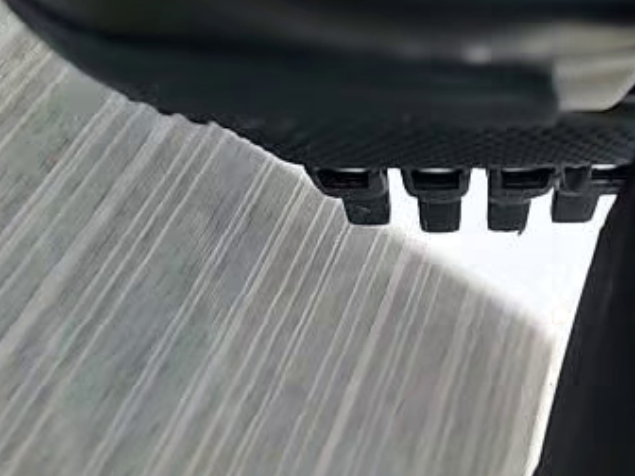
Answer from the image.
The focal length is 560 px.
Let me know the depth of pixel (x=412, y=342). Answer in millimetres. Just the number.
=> 743
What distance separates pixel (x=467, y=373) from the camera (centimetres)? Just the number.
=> 75.3
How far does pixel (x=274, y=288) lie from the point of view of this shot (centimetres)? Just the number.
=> 71.3
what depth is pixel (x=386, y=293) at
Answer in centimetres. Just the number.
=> 76.2
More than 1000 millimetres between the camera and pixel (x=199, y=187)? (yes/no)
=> no
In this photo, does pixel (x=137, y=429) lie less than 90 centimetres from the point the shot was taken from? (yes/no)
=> yes
